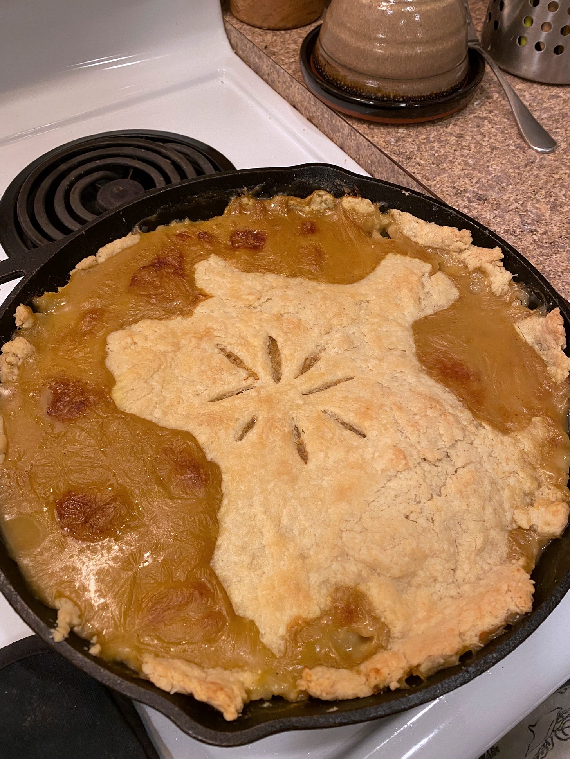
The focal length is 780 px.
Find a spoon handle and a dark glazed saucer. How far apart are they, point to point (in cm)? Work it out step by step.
Spoon handle: pixel (520, 111), depth: about 67.5 cm
Dark glazed saucer: pixel (388, 104), depth: about 64.7 cm
Difference across the image: about 11.9 cm
Depth difference = 67.5 - 64.7 = 2.8 cm
Straight-line distance = sqrt(difference across the image^2 + depth difference^2) = sqrt(11.9^2 + 2.8^2) = 12.2 cm
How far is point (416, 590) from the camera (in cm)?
44.5
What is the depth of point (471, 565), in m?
0.45
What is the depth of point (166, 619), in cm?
43.0
